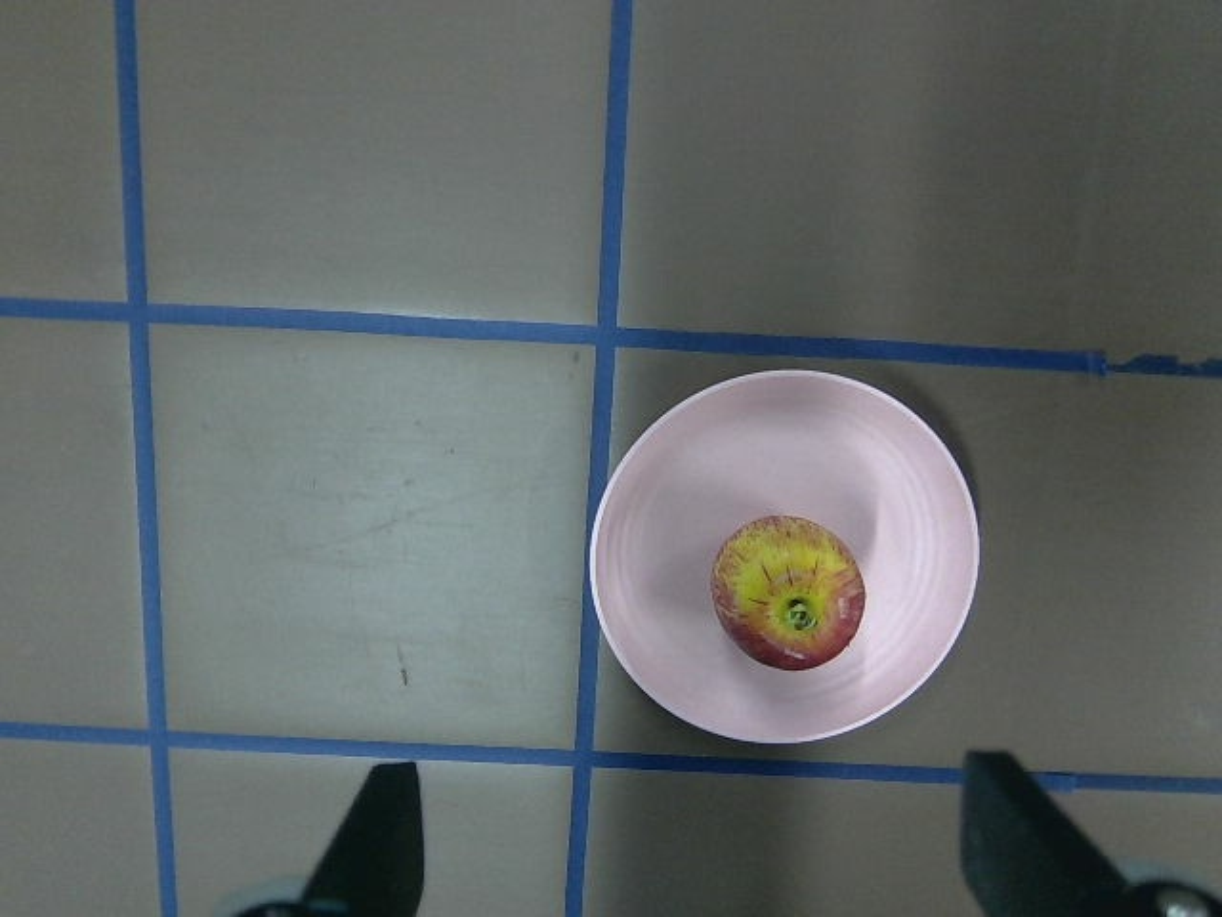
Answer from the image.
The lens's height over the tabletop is 46 centimeters.
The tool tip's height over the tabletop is 32 centimeters.
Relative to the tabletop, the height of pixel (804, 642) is 8 centimeters.
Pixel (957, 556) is 2 centimeters above the tabletop.
